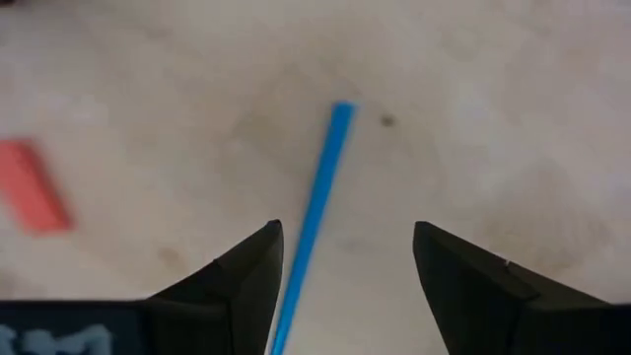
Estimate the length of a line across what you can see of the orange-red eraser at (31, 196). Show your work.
Physical span ≈ 4.6 cm
Edges: (5, 141), (48, 231)
Span in pixels = √((48 - 5)² + (231 - 141)²) = 100 px
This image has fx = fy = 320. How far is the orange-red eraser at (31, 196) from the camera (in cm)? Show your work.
Distance from the camera = focal length × physical span / span in pixels = 320 × 4.6 / 100 = 14.7 cm
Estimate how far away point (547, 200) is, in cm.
14.6
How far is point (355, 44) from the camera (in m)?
0.125
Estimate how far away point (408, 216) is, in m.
0.153
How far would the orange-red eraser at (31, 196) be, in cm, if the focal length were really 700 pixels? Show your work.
Distance from the camera = focal length × physical span / span in pixels = 700 × 4.6 / 100 = 32.2 cm
